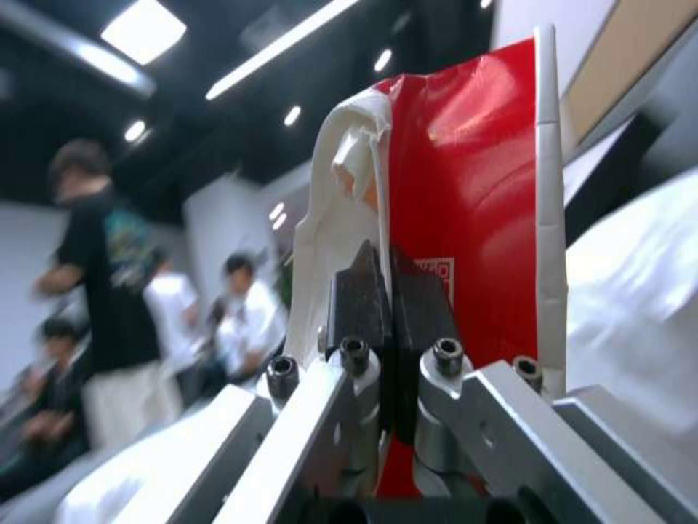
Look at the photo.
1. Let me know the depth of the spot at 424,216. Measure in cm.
About 14.4cm from the camera.
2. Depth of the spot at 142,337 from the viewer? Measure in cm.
The camera is 148.9cm from the spot at 142,337.
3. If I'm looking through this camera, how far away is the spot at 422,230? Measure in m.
0.144m, roughly.
